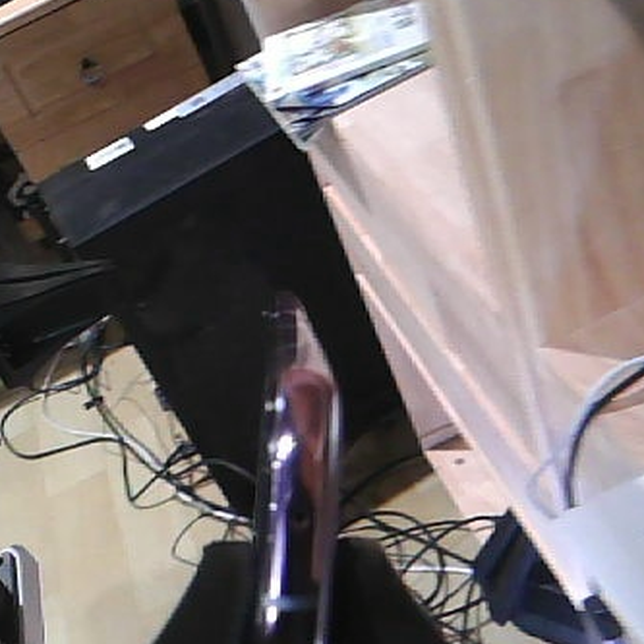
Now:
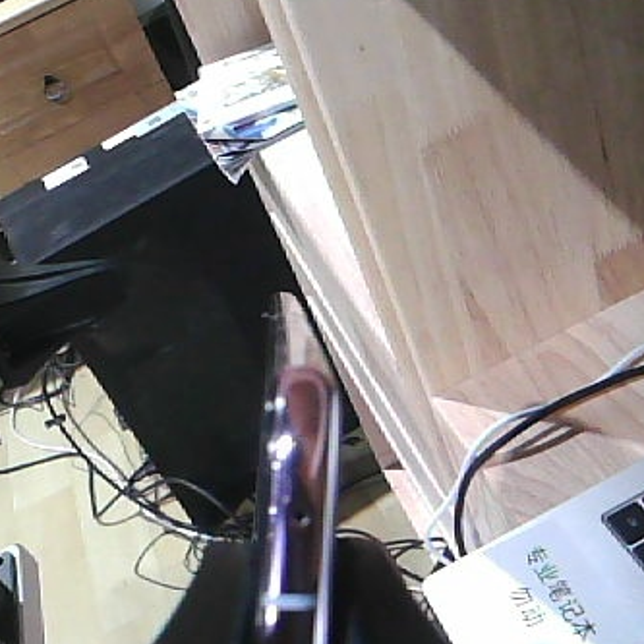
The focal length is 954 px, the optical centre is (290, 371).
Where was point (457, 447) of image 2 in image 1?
[567, 397]
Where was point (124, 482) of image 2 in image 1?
[159, 466]
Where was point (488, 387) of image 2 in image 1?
[599, 336]
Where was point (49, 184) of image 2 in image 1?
[92, 165]
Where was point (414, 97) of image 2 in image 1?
[552, 32]
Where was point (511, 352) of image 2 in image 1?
[621, 302]
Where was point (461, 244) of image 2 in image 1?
[583, 187]
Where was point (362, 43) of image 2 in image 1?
out of view
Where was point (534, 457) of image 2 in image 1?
out of view
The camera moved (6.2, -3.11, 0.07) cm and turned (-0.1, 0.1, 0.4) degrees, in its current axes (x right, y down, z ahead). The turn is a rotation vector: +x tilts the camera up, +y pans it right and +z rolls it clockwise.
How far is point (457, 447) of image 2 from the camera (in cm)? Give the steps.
Match in image 1: (567, 397)
Lens distortion: small
Without the rotation = (567, 397) rotated by (0.1, -0.1, -0.4) degrees = (565, 393)
Parallax in x = 565 − 457 = 108 px
Pixels from centre = 565 − 290 = 275 px
Depth = (focal length × move right − pixels from centre × move ahead) / parallax = (954 × 6.2 − 275 × 0.07) / 108 = (5914.8 − 19.25) / 108 = 5895.55 / 108 = 54.6 cm
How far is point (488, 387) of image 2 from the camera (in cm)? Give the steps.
Match in image 1: (599, 336)
Lens distortion: small
Without the rotation = (599, 336) rotated by (0.1, -0.1, -0.4) degrees = (597, 332)
Parallax in x = 597 − 488 = 109 px
Pixels from centre = 597 − 290 = 307 px
Depth = (focal length × move right − pixels from centre × move ahead) / parallax = (954 × 6.2 − 307 × 0.07) / 109 = (5914.8 − 21.49) / 109 = 5893.31 / 109 = 54.1 cm
